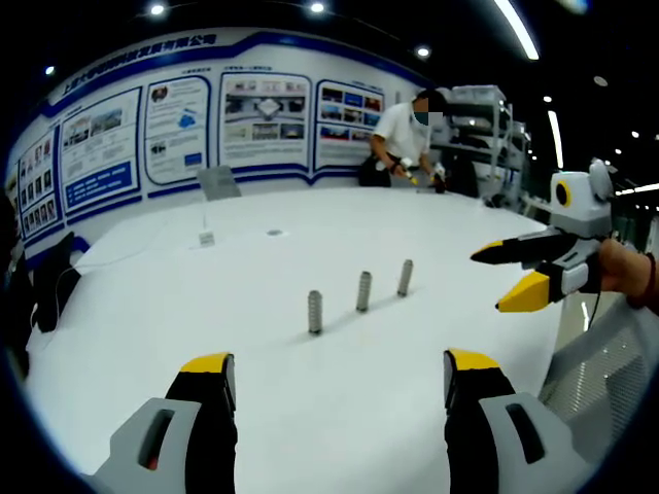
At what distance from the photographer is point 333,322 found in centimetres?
26.4

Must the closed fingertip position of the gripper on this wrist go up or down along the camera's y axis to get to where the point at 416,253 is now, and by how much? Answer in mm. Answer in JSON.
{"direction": "up", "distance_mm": 56}

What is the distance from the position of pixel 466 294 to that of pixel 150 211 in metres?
2.449

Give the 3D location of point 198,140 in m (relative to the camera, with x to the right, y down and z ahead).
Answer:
(-1.280, -1.049, 1.550)

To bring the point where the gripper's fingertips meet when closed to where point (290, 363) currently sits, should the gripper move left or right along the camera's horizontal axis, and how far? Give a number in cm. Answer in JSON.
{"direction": "left", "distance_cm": 4.9}

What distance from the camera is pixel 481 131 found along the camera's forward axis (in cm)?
267.1

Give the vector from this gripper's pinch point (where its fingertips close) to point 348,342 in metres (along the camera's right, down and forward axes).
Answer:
(0.012, 0.044, 0.120)

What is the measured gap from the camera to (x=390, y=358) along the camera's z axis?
21.2 cm

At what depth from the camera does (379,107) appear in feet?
7.648

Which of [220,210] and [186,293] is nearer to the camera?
[186,293]

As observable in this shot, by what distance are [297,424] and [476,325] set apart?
0.260 m

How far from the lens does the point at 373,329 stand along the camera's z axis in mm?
255

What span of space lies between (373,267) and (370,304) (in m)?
0.114

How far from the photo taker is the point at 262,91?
162.9 cm

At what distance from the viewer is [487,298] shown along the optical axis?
30.7 centimetres

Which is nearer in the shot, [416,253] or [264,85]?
[416,253]

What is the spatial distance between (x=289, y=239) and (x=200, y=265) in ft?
0.706

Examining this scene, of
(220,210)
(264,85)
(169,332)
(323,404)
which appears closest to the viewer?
(323,404)

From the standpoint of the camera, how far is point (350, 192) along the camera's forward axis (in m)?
1.119

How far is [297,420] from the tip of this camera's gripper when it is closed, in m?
0.097

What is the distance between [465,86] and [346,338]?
2.848 metres

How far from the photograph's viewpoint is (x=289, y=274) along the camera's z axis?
365 millimetres

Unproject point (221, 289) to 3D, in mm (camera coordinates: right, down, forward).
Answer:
(-179, 59, 309)

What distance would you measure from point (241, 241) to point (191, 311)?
0.832ft

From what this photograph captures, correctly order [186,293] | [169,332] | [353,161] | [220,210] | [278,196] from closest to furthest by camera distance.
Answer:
[169,332], [186,293], [220,210], [278,196], [353,161]

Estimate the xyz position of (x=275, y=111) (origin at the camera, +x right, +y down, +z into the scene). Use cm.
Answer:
(-59.9, -141.7, 180.6)

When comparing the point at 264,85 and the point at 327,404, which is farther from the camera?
the point at 264,85
